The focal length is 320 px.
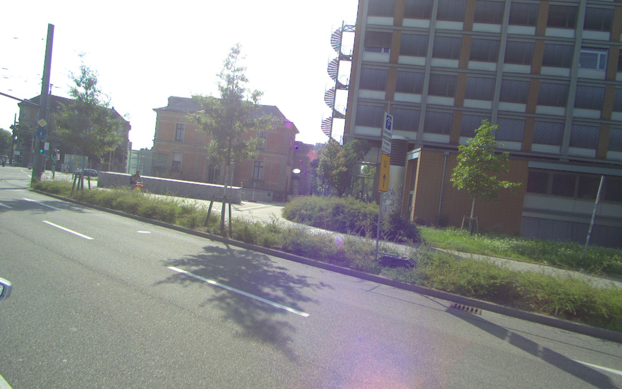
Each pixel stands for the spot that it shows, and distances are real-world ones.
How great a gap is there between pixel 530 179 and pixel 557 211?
236cm

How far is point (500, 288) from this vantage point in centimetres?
614

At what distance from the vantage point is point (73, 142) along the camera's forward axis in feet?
53.9

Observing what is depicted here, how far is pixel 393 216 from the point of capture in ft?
44.3

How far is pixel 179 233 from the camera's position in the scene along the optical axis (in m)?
9.99

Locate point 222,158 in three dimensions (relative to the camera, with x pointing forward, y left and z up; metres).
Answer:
(10.56, 2.97, 1.43)

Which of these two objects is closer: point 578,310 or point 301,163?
point 578,310

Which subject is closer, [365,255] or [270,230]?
[365,255]

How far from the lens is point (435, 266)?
23.4 ft

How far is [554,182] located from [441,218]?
274 inches

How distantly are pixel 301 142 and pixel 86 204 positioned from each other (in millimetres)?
64502

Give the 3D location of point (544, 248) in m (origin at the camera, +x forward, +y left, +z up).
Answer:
(12.39, -8.98, -1.68)

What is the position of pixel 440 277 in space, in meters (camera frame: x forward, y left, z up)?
(6.60, -2.64, -1.48)

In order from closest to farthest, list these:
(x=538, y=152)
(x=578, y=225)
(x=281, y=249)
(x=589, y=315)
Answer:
(x=589, y=315), (x=281, y=249), (x=578, y=225), (x=538, y=152)

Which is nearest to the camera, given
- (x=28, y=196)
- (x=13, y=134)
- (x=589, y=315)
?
(x=589, y=315)

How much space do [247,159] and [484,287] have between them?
7.98 metres

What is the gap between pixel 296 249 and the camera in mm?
8643

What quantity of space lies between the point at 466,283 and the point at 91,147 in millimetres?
19215

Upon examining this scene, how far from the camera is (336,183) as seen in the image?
1116 inches

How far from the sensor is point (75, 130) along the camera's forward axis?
16791mm

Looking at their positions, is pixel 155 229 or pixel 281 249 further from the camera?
pixel 155 229

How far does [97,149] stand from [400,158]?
16270 millimetres

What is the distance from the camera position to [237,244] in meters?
9.10
